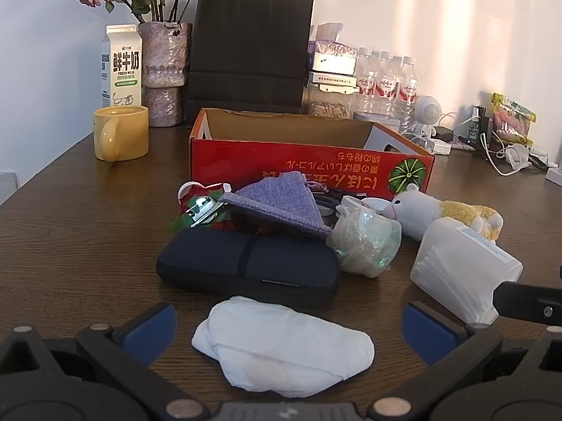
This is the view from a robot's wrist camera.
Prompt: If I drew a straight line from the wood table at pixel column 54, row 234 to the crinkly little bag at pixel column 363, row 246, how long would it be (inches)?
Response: 12.1 inches

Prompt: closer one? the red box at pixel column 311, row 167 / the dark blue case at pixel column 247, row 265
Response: the dark blue case

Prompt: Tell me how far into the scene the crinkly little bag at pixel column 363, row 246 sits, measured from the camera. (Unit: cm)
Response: 28.3 centimetres

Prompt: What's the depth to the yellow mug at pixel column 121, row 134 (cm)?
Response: 50.3 centimetres

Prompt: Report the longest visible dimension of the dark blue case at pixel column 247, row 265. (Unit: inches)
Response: 5.6 inches

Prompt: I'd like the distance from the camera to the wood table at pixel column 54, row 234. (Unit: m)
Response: 0.313 metres

